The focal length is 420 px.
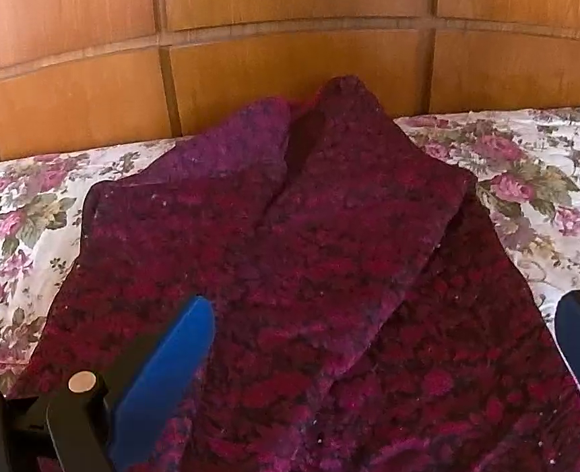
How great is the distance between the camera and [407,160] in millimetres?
394

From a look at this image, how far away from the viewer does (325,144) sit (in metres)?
0.415

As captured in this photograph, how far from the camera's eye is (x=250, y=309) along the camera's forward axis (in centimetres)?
28.5

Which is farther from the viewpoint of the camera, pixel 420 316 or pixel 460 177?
pixel 460 177

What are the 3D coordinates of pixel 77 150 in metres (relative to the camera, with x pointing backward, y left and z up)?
(-0.645, 0.378, 0.131)

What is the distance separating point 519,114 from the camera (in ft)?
1.904

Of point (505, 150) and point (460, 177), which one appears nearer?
point (460, 177)

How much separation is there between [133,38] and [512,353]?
613 mm

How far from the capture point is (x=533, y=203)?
413 millimetres

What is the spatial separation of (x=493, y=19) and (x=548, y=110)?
19.1 cm

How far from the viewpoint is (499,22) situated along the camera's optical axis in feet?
1.763

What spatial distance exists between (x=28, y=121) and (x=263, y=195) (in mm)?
518

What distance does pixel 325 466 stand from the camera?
0.657ft

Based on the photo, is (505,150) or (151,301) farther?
(505,150)

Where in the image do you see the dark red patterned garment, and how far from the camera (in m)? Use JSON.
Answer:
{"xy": [308, 309], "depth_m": 0.278}

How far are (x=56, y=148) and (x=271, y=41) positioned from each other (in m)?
0.421

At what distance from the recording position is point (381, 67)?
59.1cm

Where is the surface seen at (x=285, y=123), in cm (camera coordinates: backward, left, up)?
(-45.1, 0.7, 12.5)
